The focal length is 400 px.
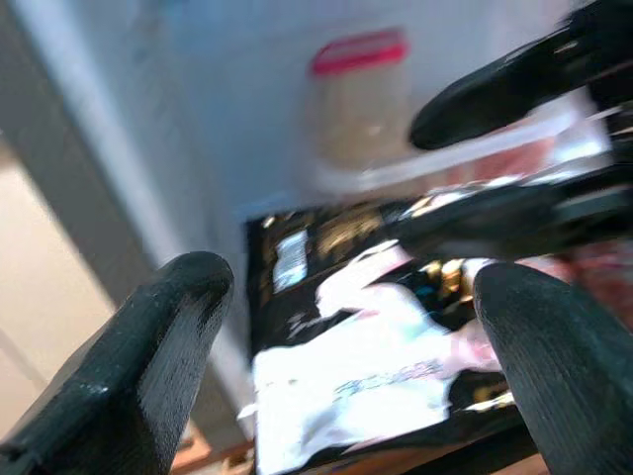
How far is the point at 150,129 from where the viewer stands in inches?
6.76

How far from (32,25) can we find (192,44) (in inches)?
8.44

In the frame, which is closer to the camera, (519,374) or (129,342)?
(129,342)

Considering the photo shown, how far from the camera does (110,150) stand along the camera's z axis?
13.0 centimetres

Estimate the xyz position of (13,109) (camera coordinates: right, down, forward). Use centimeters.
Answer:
(-8.8, -3.6, 11.5)

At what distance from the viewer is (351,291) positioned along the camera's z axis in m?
0.195

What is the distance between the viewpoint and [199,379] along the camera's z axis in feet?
0.295

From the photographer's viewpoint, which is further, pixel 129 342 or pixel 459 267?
pixel 459 267

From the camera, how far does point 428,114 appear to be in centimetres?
18.3

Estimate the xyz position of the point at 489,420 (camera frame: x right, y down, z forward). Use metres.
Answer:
(0.076, 0.083, 0.181)

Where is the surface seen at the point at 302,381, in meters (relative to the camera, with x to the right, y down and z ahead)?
(-0.009, 0.070, 0.194)

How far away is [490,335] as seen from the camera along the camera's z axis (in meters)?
0.098

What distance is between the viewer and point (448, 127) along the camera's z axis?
181mm

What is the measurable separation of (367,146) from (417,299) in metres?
0.124

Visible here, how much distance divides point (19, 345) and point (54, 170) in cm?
65.7

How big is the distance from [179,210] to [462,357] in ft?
0.466

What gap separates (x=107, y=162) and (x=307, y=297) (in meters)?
0.110

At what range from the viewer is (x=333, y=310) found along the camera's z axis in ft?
0.639

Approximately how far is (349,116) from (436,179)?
7.1 cm

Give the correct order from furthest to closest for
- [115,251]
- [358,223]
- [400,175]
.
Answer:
1. [400,175]
2. [358,223]
3. [115,251]

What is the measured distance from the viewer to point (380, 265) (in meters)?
0.194

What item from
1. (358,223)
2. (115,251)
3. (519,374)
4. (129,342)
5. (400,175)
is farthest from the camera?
(400,175)

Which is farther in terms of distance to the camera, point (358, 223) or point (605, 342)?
point (358, 223)
